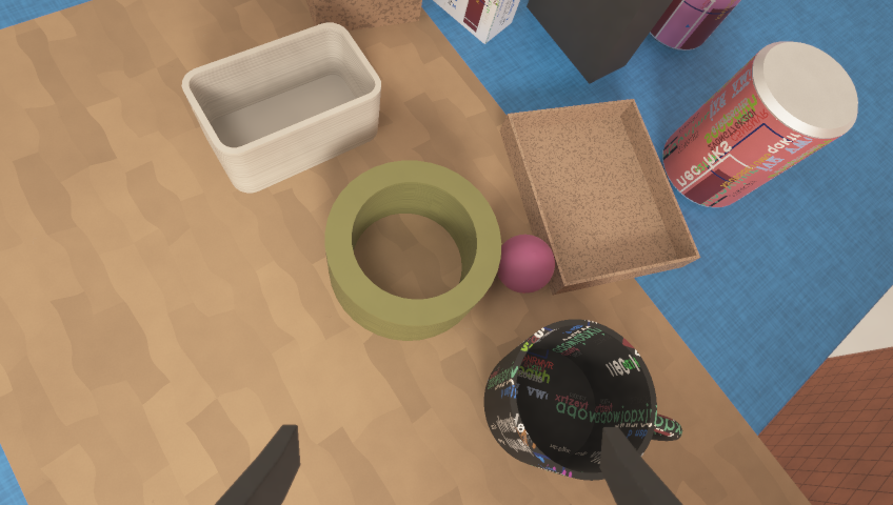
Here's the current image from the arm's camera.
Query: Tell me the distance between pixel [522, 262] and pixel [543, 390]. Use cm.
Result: 8.4
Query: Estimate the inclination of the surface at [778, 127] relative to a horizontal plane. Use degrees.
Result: 89
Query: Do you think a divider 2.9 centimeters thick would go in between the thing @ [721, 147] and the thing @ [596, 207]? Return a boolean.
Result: false
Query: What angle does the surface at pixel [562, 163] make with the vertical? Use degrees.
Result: 90
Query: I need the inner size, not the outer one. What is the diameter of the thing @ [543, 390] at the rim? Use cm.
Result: 7.5
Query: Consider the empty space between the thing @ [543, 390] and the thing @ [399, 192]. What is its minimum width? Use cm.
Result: 3.5
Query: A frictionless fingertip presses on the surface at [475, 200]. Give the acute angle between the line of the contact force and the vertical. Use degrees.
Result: 0
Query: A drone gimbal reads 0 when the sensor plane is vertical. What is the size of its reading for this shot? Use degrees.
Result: 68
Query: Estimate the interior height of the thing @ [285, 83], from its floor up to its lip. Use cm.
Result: 4.8
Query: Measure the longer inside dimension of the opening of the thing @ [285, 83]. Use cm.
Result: 10.5
